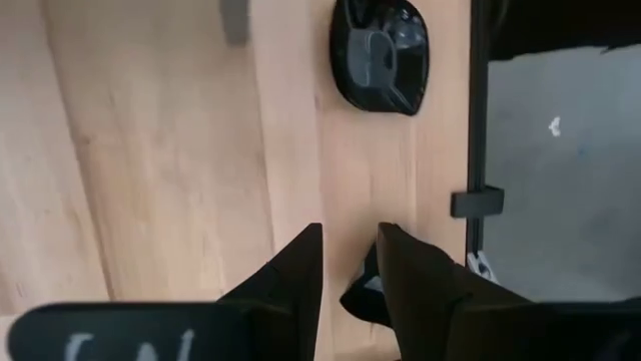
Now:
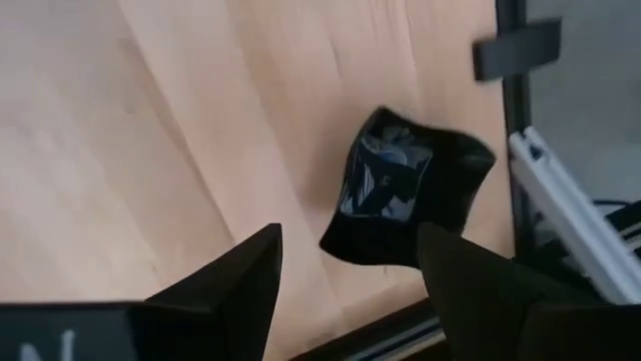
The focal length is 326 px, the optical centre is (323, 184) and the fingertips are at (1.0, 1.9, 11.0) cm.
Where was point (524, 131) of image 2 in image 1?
[477, 253]
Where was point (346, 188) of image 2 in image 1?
[362, 265]
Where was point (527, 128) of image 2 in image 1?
[479, 251]
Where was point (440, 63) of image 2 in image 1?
[430, 202]
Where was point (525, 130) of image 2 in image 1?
[477, 252]
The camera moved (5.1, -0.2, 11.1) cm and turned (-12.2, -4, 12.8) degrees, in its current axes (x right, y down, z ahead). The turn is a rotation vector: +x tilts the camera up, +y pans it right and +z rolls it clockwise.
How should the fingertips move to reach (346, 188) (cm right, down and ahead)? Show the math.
Same point in image 1: (362, 265)
Lens distortion: small
Without the rotation = (362, 265) rotated by (12.2, 4, -12.8) degrees = (393, 182)
Parallax in x = 393 - 346 = 47 px
Pixels from centre = 393 - 323 = 70 px
Depth = (focal length * move right - pixels from centre * move ahead) / parallax = (326 * 5.1 - 70 * 11.1) / 47 = (1662.6 - 777) / 47 = 885.6 / 47 = 18.8 cm
Right of the camera = (x - centre x) * depth / focal length = (346 - 323) * 18.8 / 326 = 1.3 cm
Down from the camera = (y - centre y) * depth / focal length = (188 - 184) * 18.8 / 326 = 0.2 cm
Offset = (right, down, depth) - fingertips = (1.3, 0.2, 18.8) - (1.0, 1.9, 11.0) = (0.3, -1.7, 7.8) cm
Is that point where the fingertips would close? no
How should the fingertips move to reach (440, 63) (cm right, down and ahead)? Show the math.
Same point in image 1: (430, 202)
Lens distortion: small
Without the rotation = (430, 202) rotated by (12.2, 4, -12.8) degrees = (452, 104)
Parallax in y = 104 - 63 = 41 px
Pixels from centre = 104 - 184 = -80 px
Depth = (focal length * move down - pixels from centre * move ahead) / parallax = (326 * (-0.2) - (-80) * 11.1) / 41 = (-65.2 - (-888)) / 41 = 822.8 / 41 = 20.1 cm
Right of the camera = (x - centre x) * depth / focal length = (440 - 323) * 20.1 / 326 = 7.2 cm
Down from the camera = (y - centre y) * depth / focal length = (63 - 184) * 20.1 / 326 = -7.5 cm
Offset = (right, down, depth) - fingertips = (7.2, -7.5, 20.1) - (1.0, 1.9, 11.0) = (6.2, -9.4, 9.1) cm
Is that point where the fingertips would close? no
